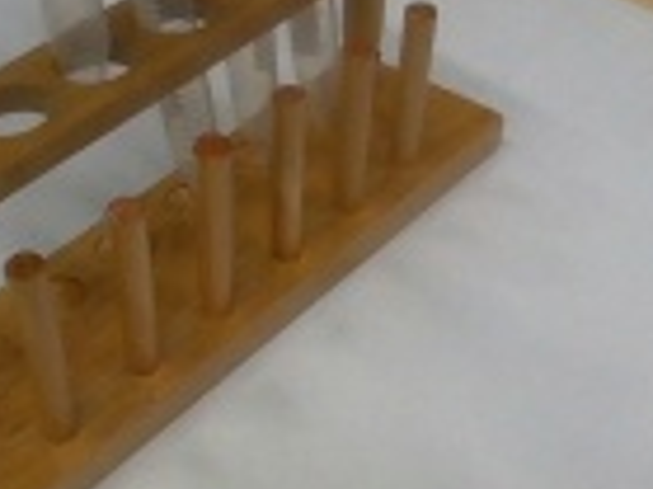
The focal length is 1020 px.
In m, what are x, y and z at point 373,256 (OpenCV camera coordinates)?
(0.014, 0.004, 0.338)

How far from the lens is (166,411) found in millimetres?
278

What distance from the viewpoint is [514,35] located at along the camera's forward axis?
0.440 metres

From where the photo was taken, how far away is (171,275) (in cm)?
30.6

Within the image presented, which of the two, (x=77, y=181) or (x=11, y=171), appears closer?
(x=11, y=171)

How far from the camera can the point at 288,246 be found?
0.309 m

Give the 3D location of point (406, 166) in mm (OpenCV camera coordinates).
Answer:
(25, -25, 346)

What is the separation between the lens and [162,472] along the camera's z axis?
0.272m

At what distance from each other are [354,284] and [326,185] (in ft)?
0.112

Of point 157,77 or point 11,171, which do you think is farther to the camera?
point 157,77

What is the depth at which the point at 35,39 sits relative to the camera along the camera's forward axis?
1.454 ft

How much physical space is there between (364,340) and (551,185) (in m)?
0.098

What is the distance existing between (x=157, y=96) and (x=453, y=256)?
12.0 cm

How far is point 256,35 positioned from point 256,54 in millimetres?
26

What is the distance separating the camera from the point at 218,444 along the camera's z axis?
280 mm

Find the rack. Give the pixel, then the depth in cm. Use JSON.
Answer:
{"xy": [124, 289], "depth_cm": 25.5}

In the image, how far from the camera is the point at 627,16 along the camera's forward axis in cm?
45.0

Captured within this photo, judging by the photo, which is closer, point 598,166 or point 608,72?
point 598,166
